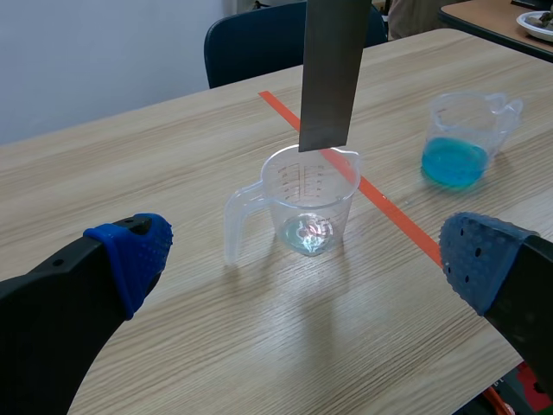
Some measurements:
I want to know how far the surface at (187,226) is from the camera. Reply in plain English.

I'd say 16.0 inches.

What's the camera depth reading for the surface at (58,235)? Reply in plain English.

It's about 16.0 inches away.

Any idea how far the surface at (58,235) is from the surface at (338,54)? Reply in plain English.

The distance is about 14.9 inches.

From where this photo was taken, how far away is the surface at (182,389)? Reply in plain English.

Close to 11.2 inches.

Could you figure out which of the surface at (504,230) and the surface at (167,199) is farther away? Reply in plain English.

The surface at (167,199) is further.

I need the actual distance from the surface at (224,166) to the surface at (167,199), not the on-screen one. Reply in plain English.

It comes to 3.6 inches.

How far is the surface at (504,230) away from the surface at (187,226)? Reply in plain English.

Close to 14.3 inches.

which of the surface at (338,54) and the surface at (224,166) does the camera see from farther away
Reply in plain English.

The farther one is the surface at (224,166).

